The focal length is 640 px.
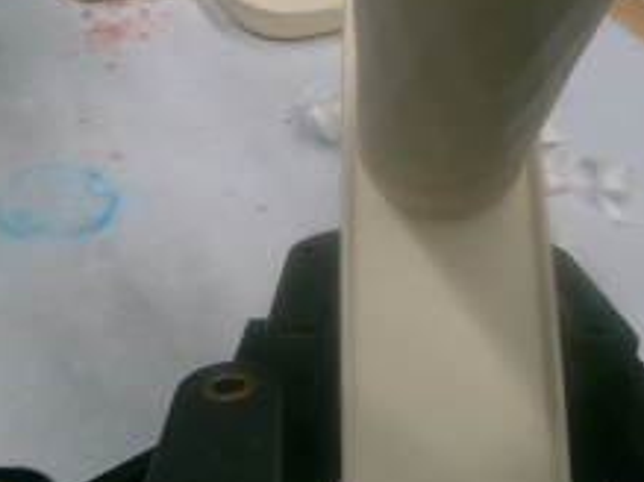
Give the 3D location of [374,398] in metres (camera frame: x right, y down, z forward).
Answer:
(0.006, 0.019, 0.076)

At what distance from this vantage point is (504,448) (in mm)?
72

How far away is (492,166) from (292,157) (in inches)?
9.38

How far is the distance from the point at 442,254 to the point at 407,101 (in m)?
0.022

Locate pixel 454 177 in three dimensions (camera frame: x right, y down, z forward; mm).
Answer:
(17, -8, 82)

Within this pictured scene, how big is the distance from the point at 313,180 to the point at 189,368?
112 mm

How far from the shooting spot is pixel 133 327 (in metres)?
0.242

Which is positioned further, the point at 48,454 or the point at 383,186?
the point at 48,454

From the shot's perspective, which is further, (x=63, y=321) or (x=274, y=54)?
(x=274, y=54)

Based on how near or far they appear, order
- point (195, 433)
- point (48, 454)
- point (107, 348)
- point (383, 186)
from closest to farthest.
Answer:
point (195, 433), point (383, 186), point (48, 454), point (107, 348)

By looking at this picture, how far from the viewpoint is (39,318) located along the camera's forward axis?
0.241m

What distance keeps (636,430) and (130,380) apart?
0.193m

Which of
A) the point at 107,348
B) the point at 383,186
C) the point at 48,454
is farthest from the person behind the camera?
the point at 107,348

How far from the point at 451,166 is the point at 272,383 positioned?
34 mm

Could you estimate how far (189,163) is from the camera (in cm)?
30.3

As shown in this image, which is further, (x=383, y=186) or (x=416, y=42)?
(x=383, y=186)

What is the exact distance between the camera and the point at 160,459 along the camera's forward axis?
0.062m

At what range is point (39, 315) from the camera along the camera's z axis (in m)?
0.242

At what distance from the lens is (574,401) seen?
7.7 centimetres

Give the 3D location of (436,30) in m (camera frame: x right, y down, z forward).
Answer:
(0.011, -0.021, 0.063)

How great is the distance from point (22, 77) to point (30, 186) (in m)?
0.078

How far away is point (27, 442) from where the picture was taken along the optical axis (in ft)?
0.692

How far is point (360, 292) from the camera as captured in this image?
83mm
